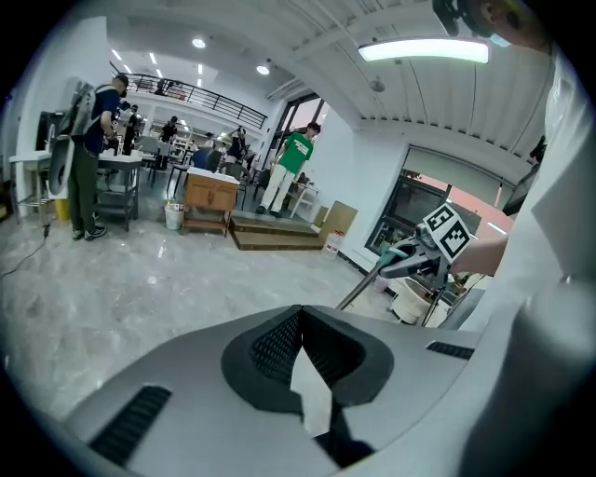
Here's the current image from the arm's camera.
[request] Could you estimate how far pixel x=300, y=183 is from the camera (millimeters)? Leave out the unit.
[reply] 2766
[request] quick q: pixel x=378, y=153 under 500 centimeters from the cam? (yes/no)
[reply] yes
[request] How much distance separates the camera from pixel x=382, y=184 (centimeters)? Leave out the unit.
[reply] 227.4
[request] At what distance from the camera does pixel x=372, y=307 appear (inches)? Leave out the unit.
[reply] 61.6
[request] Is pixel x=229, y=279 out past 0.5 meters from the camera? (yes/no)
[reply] yes
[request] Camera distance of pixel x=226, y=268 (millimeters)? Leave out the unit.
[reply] 1284
